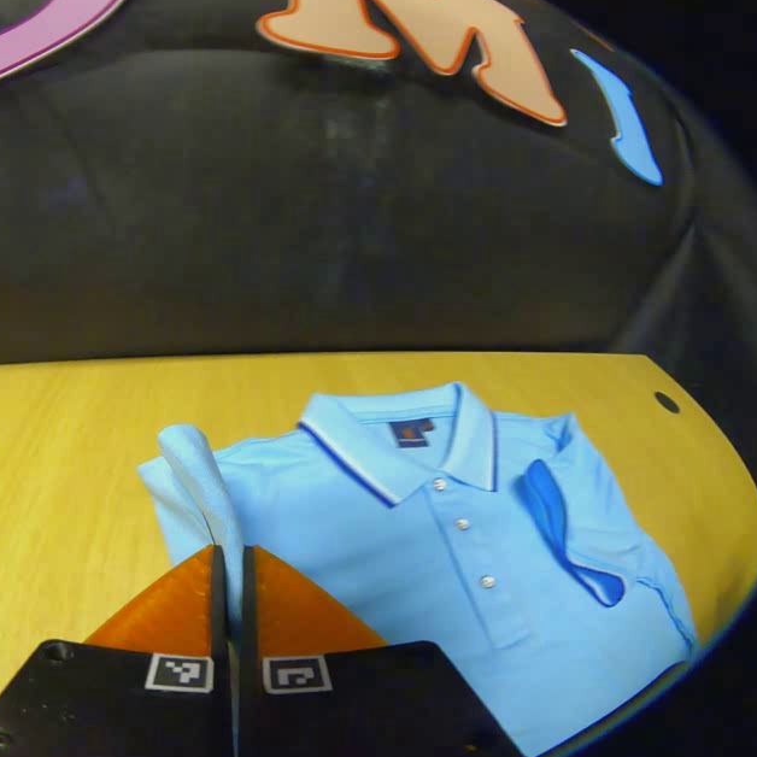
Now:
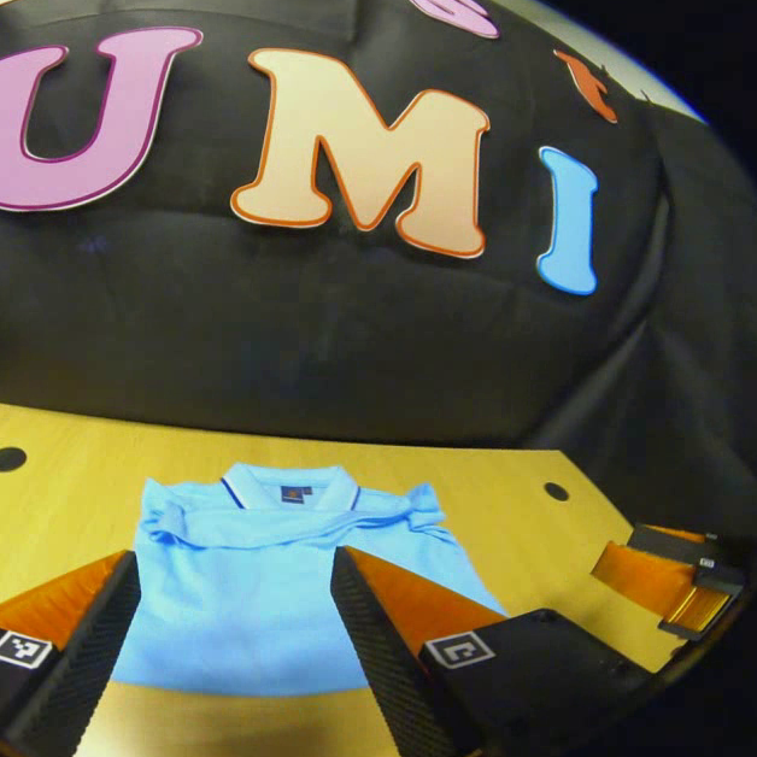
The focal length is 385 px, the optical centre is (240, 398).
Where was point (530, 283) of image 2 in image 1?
[613, 165]
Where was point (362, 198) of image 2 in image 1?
[430, 42]
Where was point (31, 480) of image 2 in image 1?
[2, 467]
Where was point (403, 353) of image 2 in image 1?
[506, 232]
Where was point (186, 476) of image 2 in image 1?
[236, 428]
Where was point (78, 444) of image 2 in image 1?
[65, 403]
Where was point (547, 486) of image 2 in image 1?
[657, 396]
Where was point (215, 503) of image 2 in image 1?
[299, 461]
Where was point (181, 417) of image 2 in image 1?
[216, 341]
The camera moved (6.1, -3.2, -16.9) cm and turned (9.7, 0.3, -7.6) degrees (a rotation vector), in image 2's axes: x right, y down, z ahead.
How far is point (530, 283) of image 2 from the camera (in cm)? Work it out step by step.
Same point in image 1: (613, 165)
Lens distortion: too large to triangulate
Depth by eye: about 40.9 cm
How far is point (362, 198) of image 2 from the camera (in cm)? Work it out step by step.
Same point in image 1: (430, 42)
Lens distortion: too large to triangulate
Depth by eye: about 37.1 cm
